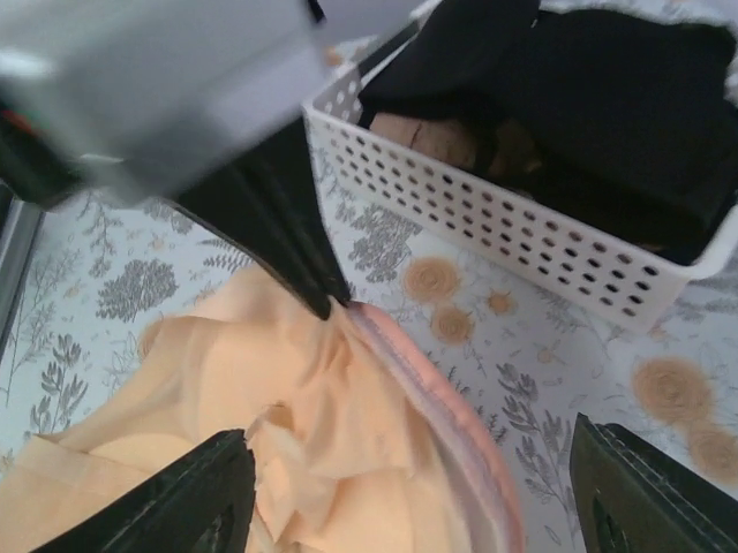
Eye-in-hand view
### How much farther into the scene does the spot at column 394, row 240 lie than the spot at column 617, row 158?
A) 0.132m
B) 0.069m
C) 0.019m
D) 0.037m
A)

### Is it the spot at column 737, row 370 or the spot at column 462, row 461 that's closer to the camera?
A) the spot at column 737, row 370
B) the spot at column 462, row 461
B)

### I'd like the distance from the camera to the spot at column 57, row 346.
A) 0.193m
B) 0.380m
B)

